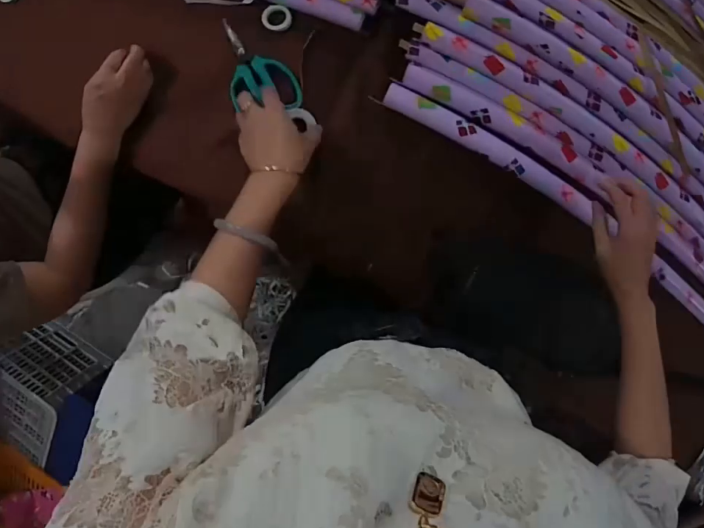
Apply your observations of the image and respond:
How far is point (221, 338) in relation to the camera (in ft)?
1.149

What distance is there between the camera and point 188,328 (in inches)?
13.77

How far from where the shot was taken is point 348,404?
0.818ft

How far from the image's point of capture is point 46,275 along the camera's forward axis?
1.614ft

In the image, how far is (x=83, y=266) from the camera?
557 mm

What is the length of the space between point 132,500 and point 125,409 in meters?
0.091

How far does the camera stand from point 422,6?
471 mm

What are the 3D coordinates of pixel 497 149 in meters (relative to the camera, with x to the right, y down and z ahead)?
(0.180, -0.141, 0.518)

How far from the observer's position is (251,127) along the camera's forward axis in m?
0.474

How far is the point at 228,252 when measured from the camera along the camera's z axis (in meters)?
0.404

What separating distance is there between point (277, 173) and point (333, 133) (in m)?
0.127

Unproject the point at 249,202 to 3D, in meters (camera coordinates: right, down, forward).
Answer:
(-0.097, -0.060, 0.426)

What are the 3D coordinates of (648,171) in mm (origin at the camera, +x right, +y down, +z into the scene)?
(392, -132, 490)

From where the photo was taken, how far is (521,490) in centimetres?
21.6

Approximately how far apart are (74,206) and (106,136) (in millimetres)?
102
